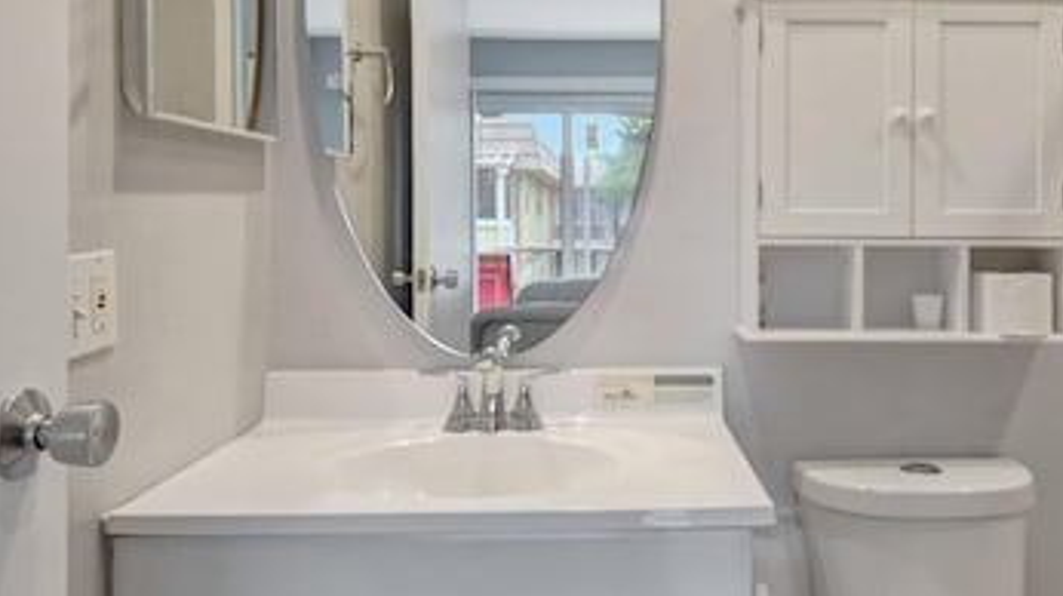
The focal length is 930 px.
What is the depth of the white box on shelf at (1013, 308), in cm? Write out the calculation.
Edges: (972, 304), (1055, 304)
Actual size ~ 13.4 cm
Size in the image = 1055 - 972 = 83 px
Depth = focal length * actual size / size in the image = 930 * 13.4 / 83 = 150.1 cm
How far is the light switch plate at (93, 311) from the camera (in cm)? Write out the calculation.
Edges: (94, 250), (93, 355)
Actual size ~ 12.0 cm
Size in the image = sqrt((94 - 93)**2 + (355 - 250)**2) = 105 px
Depth = focal length * actual size / size in the image = 930 * 12.0 / 105 = 106.3 cm
